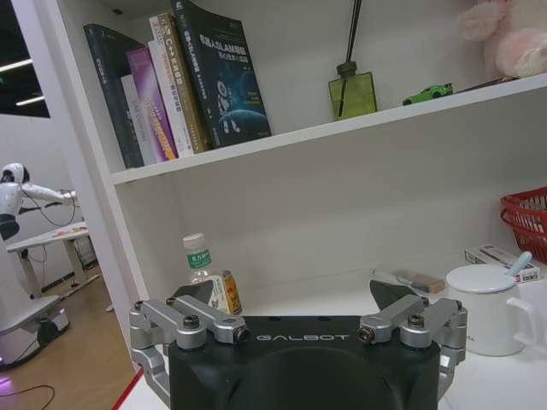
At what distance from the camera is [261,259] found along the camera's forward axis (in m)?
0.809

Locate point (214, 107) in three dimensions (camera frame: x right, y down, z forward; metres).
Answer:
(-0.104, -0.174, 0.570)

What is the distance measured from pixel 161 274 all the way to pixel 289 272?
30.1cm

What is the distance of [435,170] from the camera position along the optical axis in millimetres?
725

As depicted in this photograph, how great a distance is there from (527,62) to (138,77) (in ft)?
2.036

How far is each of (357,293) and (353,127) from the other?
0.369 metres

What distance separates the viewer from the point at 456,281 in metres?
0.452

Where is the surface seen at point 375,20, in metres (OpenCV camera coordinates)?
(0.203, -0.386, 0.678)

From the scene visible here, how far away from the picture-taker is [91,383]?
1.895 meters

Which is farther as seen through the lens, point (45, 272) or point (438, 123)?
point (45, 272)

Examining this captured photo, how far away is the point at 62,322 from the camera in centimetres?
267.8

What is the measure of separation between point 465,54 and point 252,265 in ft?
2.116

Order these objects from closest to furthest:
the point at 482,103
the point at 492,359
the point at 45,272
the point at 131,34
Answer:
the point at 492,359 → the point at 482,103 → the point at 131,34 → the point at 45,272

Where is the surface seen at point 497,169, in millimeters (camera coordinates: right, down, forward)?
(473, -85, 712)

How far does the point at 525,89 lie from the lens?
0.423 meters

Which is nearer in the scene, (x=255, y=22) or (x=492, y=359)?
(x=492, y=359)

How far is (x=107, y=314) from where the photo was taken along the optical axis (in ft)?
9.170

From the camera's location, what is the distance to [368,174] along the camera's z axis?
29.23 inches

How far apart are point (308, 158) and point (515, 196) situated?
446mm

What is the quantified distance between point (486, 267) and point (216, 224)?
0.554 m

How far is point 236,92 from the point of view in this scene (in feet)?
2.093

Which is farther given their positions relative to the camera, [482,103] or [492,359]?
[482,103]

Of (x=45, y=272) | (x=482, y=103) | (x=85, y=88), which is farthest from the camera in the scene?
(x=45, y=272)
